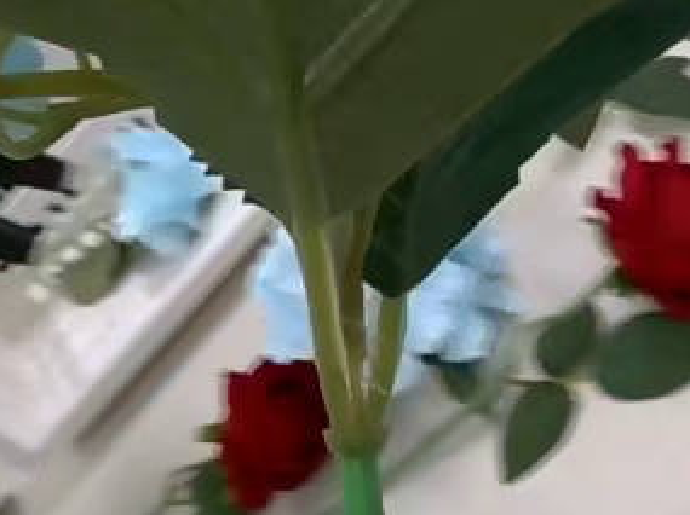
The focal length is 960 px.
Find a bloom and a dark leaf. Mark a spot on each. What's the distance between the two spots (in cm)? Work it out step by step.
Bloom: pixel (671, 230), depth ≈ 45.0 cm
Dark leaf: pixel (647, 354), depth ≈ 47.8 cm
Gap across the image ≈ 6.2 cm
Depth gap = 47.8 − 45.0 = 2.8 cm
Total distance = √(gap across the image² + depth gap²) = √(6.2² + 2.8²) = 6.8 cm
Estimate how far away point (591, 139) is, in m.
0.623
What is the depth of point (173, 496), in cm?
66.2
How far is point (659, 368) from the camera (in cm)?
46.9
